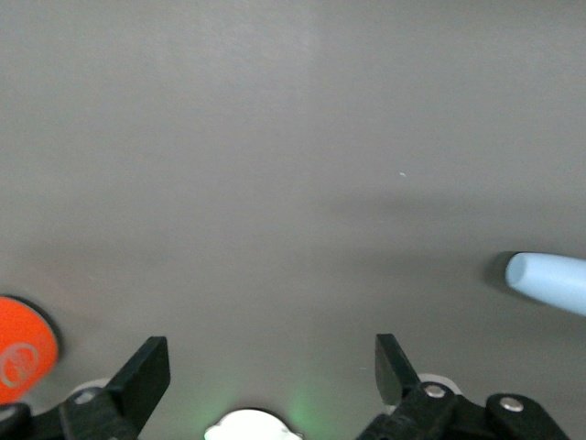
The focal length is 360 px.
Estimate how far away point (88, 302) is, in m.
0.63
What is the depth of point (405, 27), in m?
0.45
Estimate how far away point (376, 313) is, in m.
0.58
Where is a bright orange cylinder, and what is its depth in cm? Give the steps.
Location: (29, 343)
Edges: (29, 303), (29, 389)
Size in pixels = 389 - 303 = 86 px
True size ≈ 14.2 cm
Depth = focal length · true size / size in pixels = 360 · 14.2 / 86 = 59.4 cm
